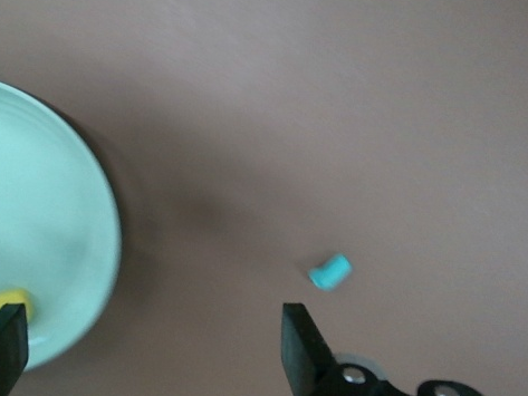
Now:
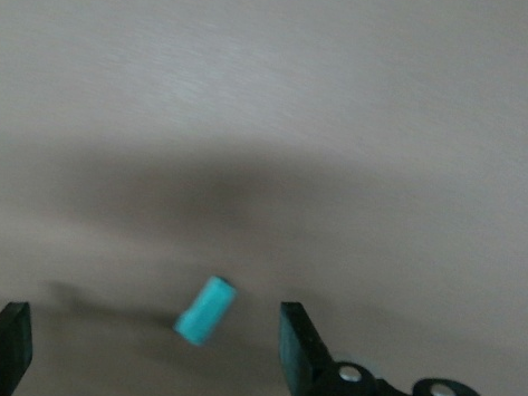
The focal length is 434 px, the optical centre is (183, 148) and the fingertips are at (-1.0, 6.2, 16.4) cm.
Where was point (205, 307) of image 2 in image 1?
[334, 269]
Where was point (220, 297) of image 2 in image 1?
[343, 266]
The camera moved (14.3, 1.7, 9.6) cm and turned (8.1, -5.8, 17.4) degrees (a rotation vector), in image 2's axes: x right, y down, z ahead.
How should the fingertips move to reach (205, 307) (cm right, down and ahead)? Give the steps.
Same point in image 1: (334, 269)
Lens distortion: small
With the camera's turn undone = (334, 269) rotated by (-8.1, 5.8, -17.4) degrees = (435, 281)
Parallax in x = 435 - 205 = 230 px
Pixels from centre = 435 - 183 = 252 px
Depth = (focal length * move right - pixels from centre * move ahead) / parallax = (434 * 14.3 - 252 * 9.6) / 230 = (6206.2 - 2419.2) / 230 = 3787 / 230 = 16.5 cm
Right of the camera = (x - centre x) * depth / focal length = (205 - 183) * 16.5 / 434 = 0.8 cm
Down from the camera = (y - centre y) * depth / focal length = (307 - 148) * 16.5 / 434 = 6.0 cm
From the fingertips = (right, down, depth) - fingertips = (0.8, 6.0, 16.5) - (-1.0, 6.2, 16.4) = (1.8, -0.2, 0.1) cm
Between the fingers? yes
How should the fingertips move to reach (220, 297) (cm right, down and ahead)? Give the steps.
Same point in image 1: (343, 266)
Lens distortion: small
With the camera's turn undone = (343, 266) rotated by (-8.1, 5.8, -17.4) degrees = (444, 275)
Parallax in x = 444 - 220 = 224 px
Pixels from centre = 444 - 183 = 261 px
Depth = (focal length * move right - pixels from centre * move ahead) / parallax = (434 * 14.3 - 261 * 9.6) / 224 = (6206.2 - 2505.6) / 224 = 3700.6 / 224 = 16.5 cm
Right of the camera = (x - centre x) * depth / focal length = (220 - 183) * 16.5 / 434 = 1.4 cm
Down from the camera = (y - centre y) * depth / focal length = (297 - 148) * 16.5 / 434 = 5.7 cm
From the fingertips = (right, down, depth) - fingertips = (1.4, 5.7, 16.5) - (-1.0, 6.2, 16.4) = (2.4, -0.5, 0.1) cm
Between the fingers? maybe
